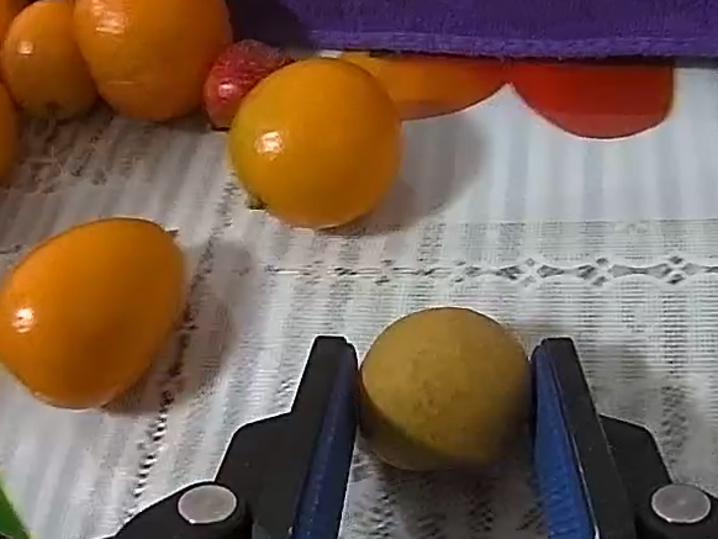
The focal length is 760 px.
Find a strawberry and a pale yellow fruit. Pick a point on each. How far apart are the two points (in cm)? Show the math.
Strawberry: pixel (239, 65), depth ≈ 16.5 cm
Pale yellow fruit: pixel (444, 376), depth ≈ 10.5 cm
Offset in the image plane ≈ 6.9 cm
Depth offset = 16.5 - 10.5 = 6.0 cm
Straight-line distance = √(offset in the image plane² + depth offset²) = √(6.9² + 6.0²) = 9.1 cm
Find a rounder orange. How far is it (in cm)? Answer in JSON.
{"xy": [151, 20], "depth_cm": 16.2}
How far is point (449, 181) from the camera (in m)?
0.16
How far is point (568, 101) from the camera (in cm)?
17.0
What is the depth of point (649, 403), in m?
0.12
